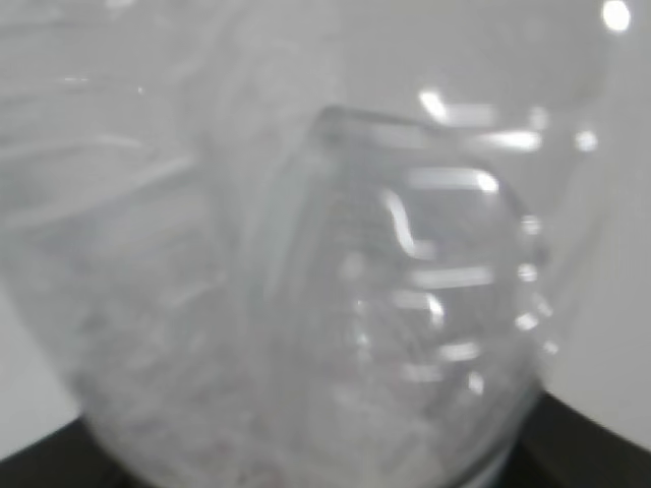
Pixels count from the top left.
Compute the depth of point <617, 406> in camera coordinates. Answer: I'd estimate 218 millimeters.
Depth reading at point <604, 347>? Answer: I'd say 233 millimeters.
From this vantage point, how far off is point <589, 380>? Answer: 229 millimeters or so.
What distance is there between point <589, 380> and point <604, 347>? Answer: About 17 millimeters.
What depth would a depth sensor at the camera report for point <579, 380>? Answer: About 231 millimeters.
